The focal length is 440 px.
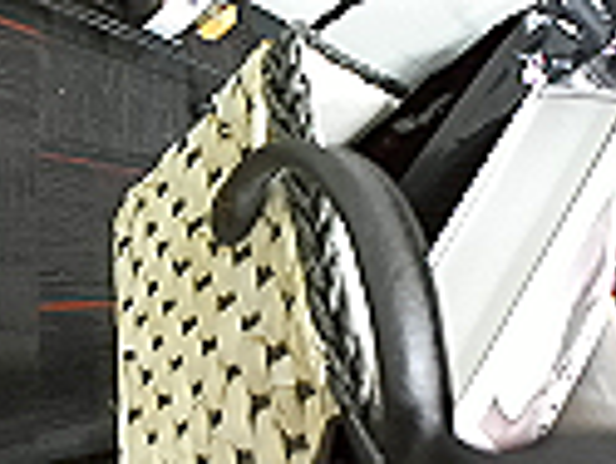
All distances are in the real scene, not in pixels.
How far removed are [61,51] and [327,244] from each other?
4.777 feet

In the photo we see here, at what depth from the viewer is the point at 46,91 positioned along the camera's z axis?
1.261m

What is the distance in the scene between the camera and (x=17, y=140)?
1.185 m

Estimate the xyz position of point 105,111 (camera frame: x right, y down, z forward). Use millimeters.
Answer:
(-616, -368, 1329)

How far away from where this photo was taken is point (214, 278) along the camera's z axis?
0.661ft

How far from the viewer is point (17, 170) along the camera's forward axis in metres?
1.173

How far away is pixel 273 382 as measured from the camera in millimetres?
166

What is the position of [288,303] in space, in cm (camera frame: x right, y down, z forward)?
(-0.8, 2.7, 16.8)

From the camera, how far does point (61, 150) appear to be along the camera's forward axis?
124.8 centimetres

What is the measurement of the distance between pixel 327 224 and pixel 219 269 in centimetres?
6.9

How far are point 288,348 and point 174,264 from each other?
0.093m

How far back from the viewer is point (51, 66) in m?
1.273

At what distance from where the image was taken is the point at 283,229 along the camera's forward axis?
0.564 feet

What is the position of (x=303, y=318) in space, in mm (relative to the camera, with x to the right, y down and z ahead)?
(-2, 31, 159)

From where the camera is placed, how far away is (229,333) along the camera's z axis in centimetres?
19.0
